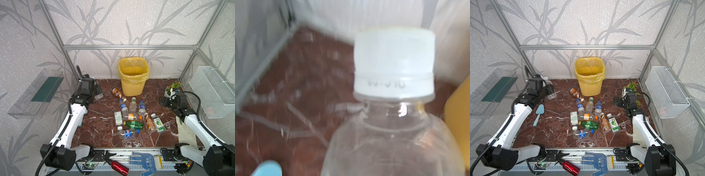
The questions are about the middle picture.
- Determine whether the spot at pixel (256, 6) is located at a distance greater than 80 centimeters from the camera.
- No.
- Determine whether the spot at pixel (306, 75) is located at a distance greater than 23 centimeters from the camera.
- Yes.
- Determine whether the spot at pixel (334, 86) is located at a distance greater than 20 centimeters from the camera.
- Yes.
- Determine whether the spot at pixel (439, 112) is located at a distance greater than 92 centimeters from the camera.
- No.
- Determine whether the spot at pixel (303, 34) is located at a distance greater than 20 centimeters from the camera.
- Yes.
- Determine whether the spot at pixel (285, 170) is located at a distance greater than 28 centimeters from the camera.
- Yes.
